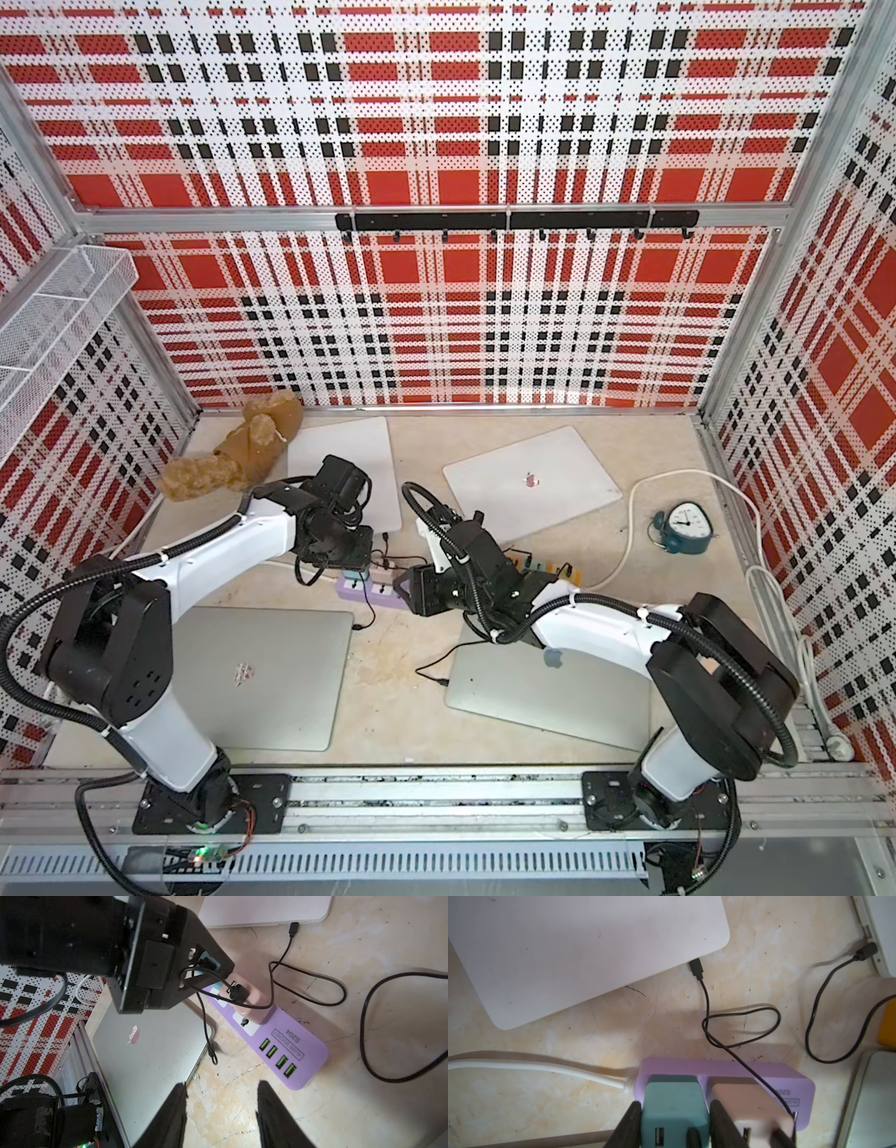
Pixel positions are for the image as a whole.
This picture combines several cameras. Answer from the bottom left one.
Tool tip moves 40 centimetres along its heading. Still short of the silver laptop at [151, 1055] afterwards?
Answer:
no
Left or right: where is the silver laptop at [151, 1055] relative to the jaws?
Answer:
Hmm, left.
